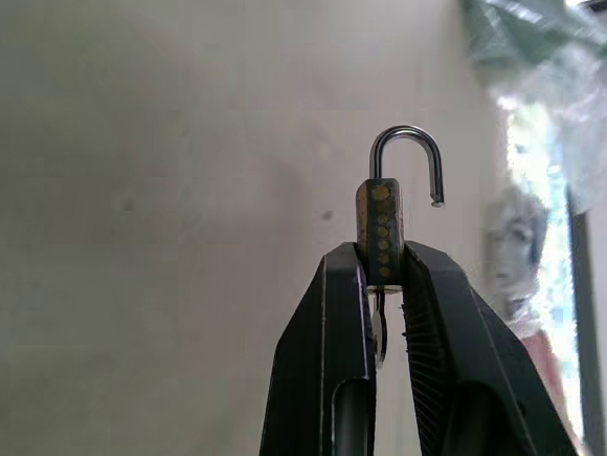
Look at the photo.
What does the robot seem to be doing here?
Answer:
Holding up a small padlock
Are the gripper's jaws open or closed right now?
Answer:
The gripper is closed around an object.
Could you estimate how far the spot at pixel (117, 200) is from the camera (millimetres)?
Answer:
87 millimetres
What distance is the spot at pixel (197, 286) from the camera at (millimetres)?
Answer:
101 millimetres
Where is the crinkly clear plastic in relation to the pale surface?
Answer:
Along its right side
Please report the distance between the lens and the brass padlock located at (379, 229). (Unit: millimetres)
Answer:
95 millimetres
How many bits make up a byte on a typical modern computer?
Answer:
Eight bits
